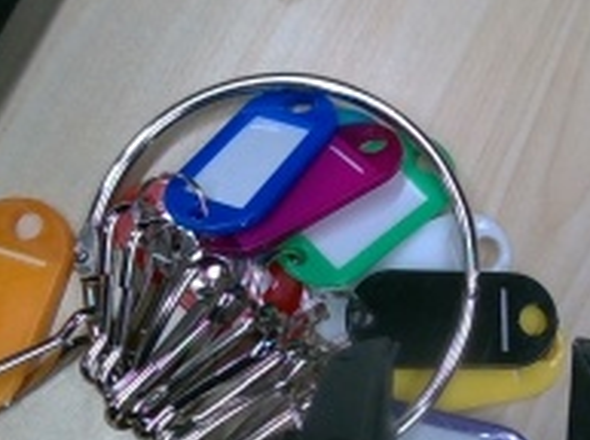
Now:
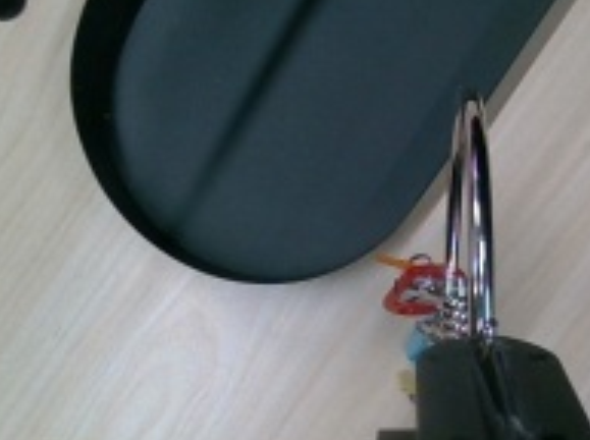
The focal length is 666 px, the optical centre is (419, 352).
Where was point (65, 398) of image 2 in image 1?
out of view
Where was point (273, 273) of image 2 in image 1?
out of view
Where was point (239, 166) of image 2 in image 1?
out of view
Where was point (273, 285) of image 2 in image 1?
out of view
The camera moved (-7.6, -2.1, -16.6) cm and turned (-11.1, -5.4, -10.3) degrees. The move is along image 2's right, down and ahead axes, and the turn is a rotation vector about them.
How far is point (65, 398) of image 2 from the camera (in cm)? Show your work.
Same point in image 1: out of view, so can't triangulate
Depth ~ 31.2 cm
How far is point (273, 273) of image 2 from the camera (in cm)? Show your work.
Same point in image 1: out of view, so can't triangulate
Depth ~ 30.7 cm
